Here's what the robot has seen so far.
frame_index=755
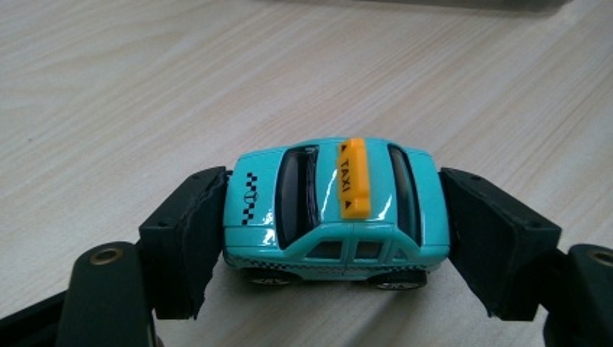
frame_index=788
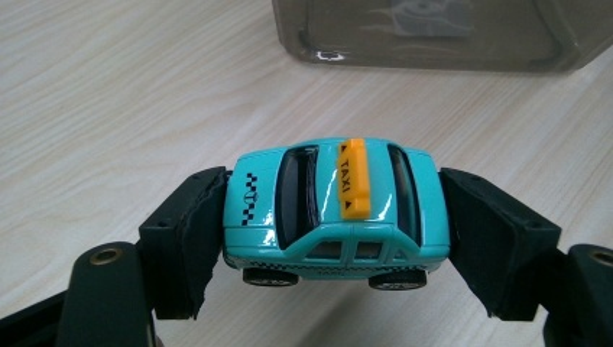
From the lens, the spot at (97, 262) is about 62 mm away.
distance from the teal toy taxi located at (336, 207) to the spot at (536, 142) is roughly 164 mm
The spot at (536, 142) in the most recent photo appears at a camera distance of 177 mm.
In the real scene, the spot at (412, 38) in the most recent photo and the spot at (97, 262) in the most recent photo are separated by 220 mm, point to point.
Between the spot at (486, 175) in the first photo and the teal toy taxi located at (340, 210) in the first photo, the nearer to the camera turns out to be the teal toy taxi located at (340, 210) in the first photo.
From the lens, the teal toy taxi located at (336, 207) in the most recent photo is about 72 mm away.
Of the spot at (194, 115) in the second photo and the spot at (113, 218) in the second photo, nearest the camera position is the spot at (113, 218) in the second photo.
